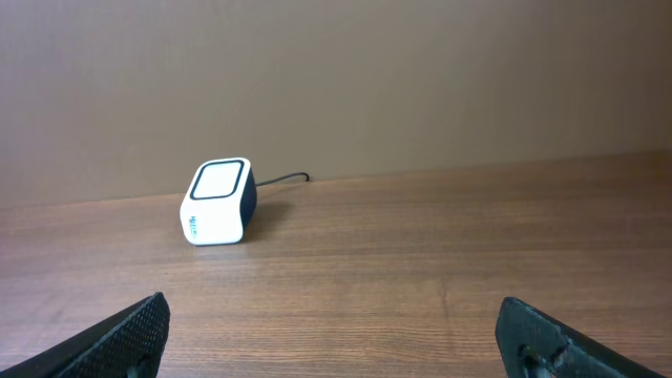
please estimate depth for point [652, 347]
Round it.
11 inches.
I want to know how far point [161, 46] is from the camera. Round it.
22 inches.
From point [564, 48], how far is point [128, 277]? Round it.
28 inches.
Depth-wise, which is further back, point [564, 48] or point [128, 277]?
Point [564, 48].
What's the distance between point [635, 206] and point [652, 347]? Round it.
10 inches.
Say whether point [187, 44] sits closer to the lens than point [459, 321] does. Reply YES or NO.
NO.
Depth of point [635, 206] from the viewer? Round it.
17 inches.
